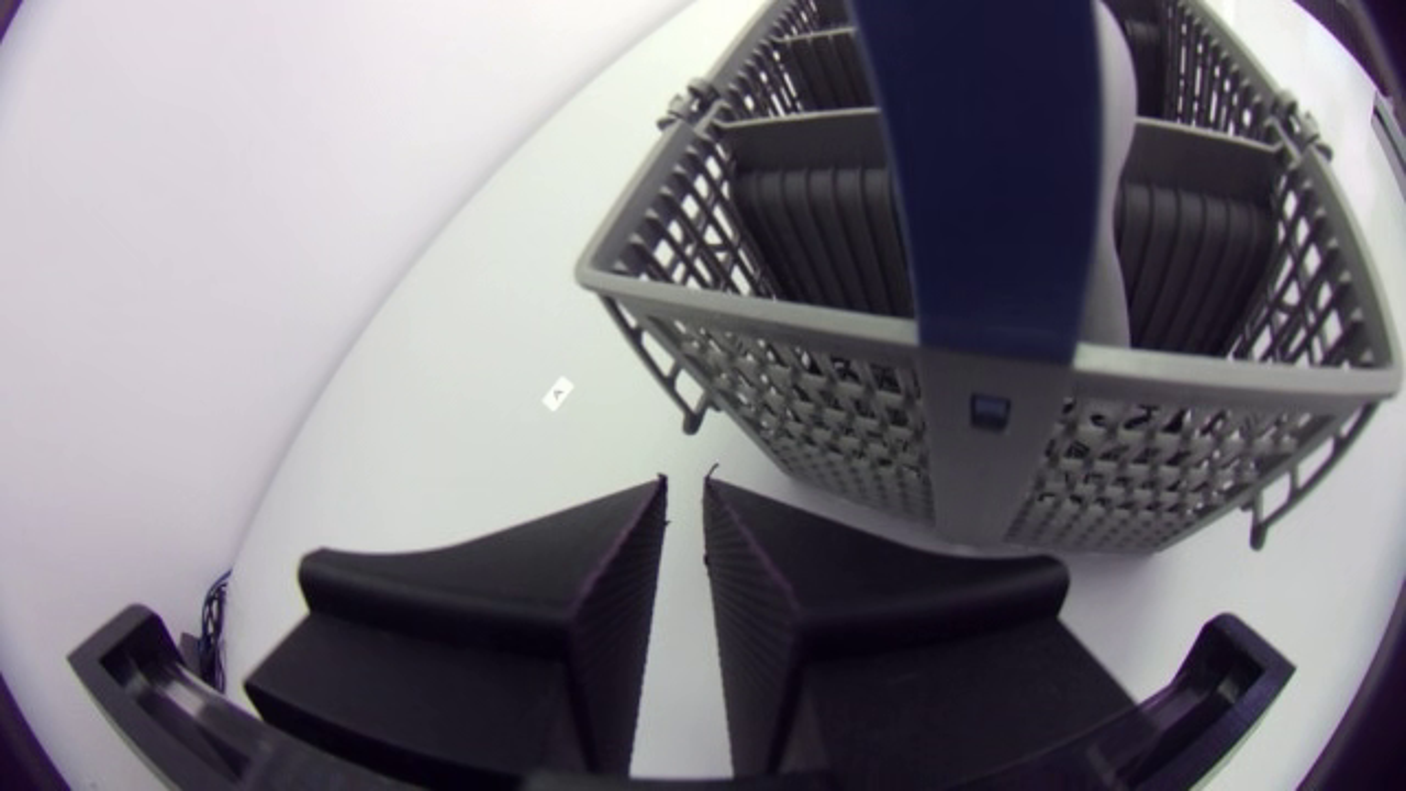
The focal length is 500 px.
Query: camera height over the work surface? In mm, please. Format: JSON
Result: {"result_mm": 169}
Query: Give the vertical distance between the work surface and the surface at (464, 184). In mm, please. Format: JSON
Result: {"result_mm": 15}
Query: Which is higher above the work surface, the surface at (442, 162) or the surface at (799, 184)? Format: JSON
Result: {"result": "surface at (799, 184)"}
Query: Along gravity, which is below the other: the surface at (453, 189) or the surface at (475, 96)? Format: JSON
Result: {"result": "surface at (453, 189)"}
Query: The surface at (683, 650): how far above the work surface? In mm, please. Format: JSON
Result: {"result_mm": 0}
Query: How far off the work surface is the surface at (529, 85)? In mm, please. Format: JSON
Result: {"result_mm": 48}
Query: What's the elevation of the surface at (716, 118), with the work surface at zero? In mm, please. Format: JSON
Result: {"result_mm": 104}
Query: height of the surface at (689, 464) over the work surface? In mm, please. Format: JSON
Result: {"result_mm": 0}
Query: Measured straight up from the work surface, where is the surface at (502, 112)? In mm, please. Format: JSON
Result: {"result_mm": 46}
